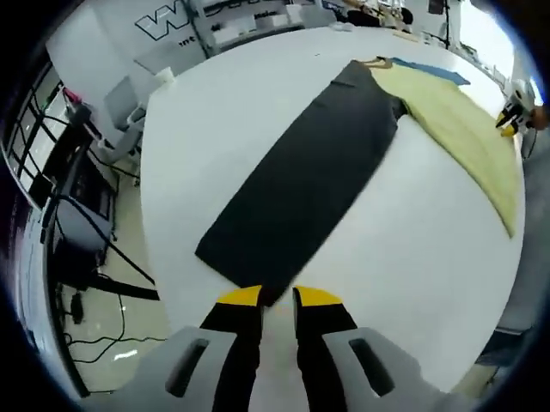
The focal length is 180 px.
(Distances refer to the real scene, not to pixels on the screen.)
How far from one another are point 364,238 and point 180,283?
17.5 cm

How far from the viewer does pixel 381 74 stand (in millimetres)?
262

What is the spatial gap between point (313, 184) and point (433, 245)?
0.434ft

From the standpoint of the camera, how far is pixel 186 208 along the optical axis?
19.1cm

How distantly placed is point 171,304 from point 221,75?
53.6 cm

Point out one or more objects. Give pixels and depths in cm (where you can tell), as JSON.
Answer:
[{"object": "blue strip", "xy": [430, 70]}, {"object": "stand", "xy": [77, 215]}, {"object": "white table", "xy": [232, 103], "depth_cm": 28.6}, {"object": "long dark charcoal cloth", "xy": [309, 171], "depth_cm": 17.9}, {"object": "pale yellow garment", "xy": [465, 130]}, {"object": "tan collar", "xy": [378, 62]}]

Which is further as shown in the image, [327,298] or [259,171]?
[259,171]

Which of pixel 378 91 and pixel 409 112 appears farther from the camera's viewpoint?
pixel 378 91

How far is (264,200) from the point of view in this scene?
17.3 cm

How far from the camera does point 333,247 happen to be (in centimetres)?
14.1

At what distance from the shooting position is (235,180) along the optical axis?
19.4 cm

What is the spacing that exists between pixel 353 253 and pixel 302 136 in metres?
0.144

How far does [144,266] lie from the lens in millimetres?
1029

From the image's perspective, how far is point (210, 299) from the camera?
13.8 cm

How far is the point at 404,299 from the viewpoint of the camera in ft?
0.351

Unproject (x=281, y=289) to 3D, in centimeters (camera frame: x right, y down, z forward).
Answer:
(0.2, 6.5, 13.1)

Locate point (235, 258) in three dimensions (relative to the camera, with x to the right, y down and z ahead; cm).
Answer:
(-3.7, 4.5, 15.0)

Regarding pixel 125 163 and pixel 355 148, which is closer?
pixel 355 148
